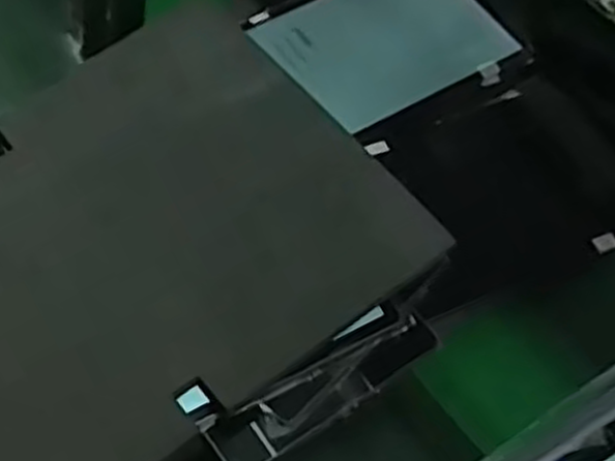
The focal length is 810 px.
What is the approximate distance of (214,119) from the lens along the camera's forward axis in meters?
0.565

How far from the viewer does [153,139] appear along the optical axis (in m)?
0.552

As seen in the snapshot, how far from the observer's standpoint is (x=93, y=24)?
28.49 inches

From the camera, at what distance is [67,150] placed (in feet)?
1.773

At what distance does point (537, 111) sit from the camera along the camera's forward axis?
2.812ft

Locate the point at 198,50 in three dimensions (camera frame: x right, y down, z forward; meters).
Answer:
(-0.079, -0.125, 0.583)

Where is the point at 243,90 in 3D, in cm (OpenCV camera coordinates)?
(-4.7, -9.5, 57.7)

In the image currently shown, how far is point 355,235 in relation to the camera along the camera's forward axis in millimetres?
540

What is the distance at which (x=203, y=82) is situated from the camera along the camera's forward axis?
57.4 cm

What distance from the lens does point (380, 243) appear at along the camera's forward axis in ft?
1.764

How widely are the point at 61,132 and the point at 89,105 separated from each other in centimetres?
2.7

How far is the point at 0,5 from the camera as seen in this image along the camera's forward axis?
32.84 inches

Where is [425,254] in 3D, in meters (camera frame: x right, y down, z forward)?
(0.070, 0.017, 0.537)
